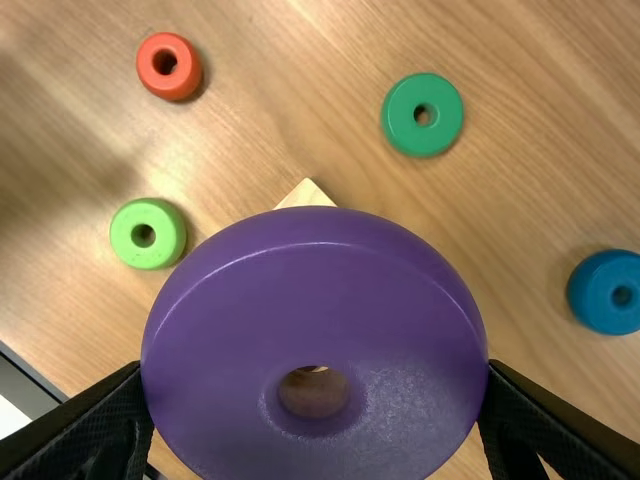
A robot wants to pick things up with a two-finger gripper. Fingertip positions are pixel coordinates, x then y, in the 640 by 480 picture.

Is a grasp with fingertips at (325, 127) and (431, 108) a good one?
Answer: No

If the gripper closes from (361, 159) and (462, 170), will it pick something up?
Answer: No

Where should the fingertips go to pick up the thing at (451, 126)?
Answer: [[389, 70], [444, 165]]

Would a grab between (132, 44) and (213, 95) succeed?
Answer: Yes

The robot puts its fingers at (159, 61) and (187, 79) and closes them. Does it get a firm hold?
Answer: No

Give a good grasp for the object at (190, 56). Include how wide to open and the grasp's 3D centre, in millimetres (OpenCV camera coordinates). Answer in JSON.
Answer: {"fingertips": [[144, 105], [203, 35]], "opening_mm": 65, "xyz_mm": [-100, -123, 276]}

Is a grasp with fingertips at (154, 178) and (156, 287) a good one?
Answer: Yes

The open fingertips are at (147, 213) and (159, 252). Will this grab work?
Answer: No

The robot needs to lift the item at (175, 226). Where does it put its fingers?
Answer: [[137, 185], [169, 279]]

